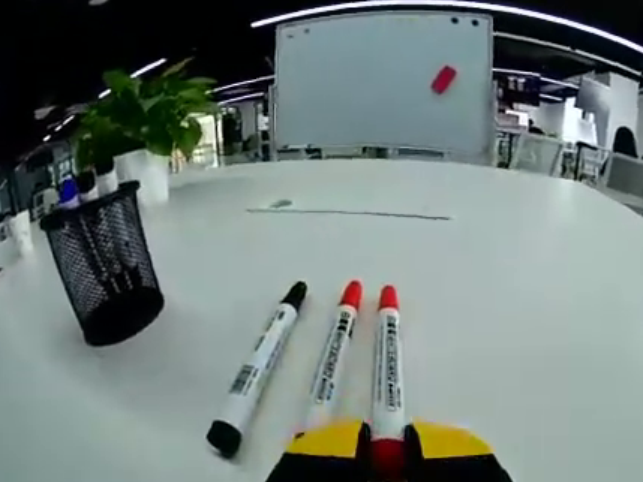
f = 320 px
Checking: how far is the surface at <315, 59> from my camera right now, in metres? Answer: 1.184 metres
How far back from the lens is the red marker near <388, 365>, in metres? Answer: 0.137 metres
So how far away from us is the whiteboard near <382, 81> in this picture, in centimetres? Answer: 111.8 centimetres
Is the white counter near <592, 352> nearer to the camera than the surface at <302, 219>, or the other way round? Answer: The white counter near <592, 352>
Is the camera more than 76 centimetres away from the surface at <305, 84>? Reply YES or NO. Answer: YES
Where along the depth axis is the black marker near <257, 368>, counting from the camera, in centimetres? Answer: 14.1 centimetres
